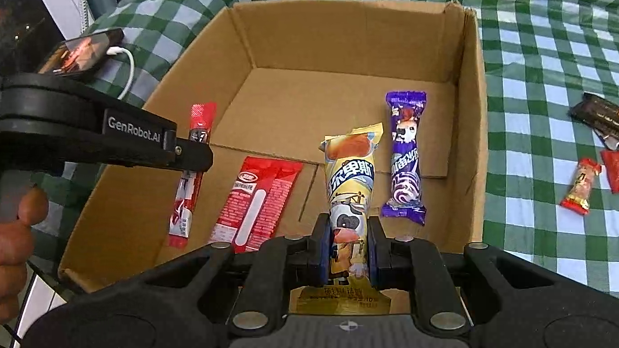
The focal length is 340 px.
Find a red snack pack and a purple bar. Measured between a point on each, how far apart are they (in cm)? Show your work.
Red snack pack: pixel (259, 203), depth: about 30.2 cm
Purple bar: pixel (405, 154), depth: about 28.8 cm
Offset in the image plane: about 14.0 cm
Depth offset = 30.2 - 28.8 = 1.4 cm
Straight-line distance = sqrt(offset in the image plane^2 + depth offset^2) = sqrt(14.0^2 + 1.4^2) = 14.1 cm
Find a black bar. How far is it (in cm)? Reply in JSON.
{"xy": [616, 122], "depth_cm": 30.7}
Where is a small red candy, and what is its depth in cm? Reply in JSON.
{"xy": [582, 187], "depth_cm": 28.6}
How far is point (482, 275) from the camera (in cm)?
7.3
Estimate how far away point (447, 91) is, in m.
0.367
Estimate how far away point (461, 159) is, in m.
0.262
